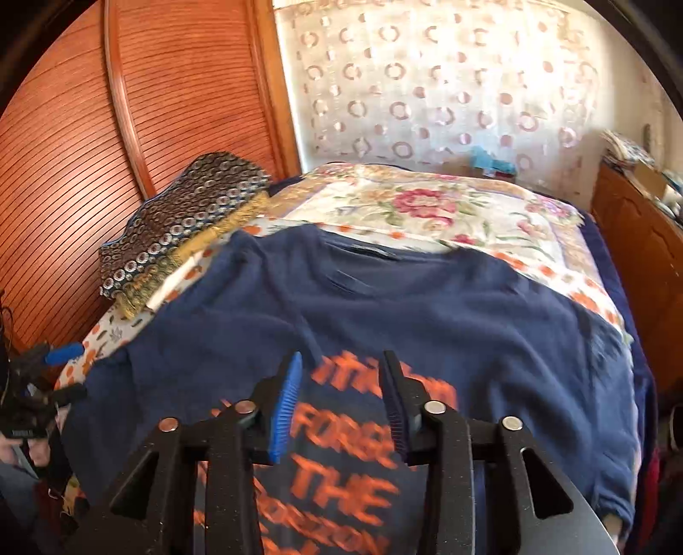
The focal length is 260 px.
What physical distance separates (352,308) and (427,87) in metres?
1.921

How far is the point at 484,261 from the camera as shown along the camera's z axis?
0.729ft

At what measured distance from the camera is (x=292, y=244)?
0.288m

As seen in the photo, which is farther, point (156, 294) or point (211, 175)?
point (211, 175)

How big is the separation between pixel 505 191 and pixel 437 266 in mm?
1066

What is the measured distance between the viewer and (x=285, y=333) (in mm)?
194

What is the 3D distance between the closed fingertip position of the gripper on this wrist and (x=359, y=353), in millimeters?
54

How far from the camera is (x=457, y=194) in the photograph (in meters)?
0.941

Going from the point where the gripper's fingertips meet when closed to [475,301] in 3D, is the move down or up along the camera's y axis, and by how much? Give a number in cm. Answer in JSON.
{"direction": "up", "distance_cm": 3.2}

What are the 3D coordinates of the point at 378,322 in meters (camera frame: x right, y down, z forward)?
(0.031, 0.019, 0.196)

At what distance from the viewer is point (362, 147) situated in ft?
6.133

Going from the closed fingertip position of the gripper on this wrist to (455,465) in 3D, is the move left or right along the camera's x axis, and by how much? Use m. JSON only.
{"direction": "right", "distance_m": 0.027}

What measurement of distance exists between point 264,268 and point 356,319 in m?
0.115

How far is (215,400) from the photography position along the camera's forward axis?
163mm

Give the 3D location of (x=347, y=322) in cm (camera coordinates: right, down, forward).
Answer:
(0.8, 2.0, 19.9)

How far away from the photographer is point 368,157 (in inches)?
75.03

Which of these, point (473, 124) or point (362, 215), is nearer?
point (362, 215)

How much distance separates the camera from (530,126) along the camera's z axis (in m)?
1.165

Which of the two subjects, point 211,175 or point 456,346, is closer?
point 456,346

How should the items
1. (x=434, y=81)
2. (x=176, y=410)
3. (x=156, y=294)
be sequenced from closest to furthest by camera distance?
1. (x=176, y=410)
2. (x=156, y=294)
3. (x=434, y=81)

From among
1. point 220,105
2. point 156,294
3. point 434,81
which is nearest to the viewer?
point 156,294

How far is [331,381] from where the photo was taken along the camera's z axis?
16.9 centimetres

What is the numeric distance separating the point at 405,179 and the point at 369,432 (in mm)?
1176

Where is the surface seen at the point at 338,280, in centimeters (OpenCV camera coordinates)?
(0.2, -1.3, 23.4)

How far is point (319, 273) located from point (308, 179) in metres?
0.995

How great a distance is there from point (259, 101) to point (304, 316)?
48.68 inches

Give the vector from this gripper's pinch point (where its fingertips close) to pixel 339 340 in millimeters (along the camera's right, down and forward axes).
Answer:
(1, -5, 61)
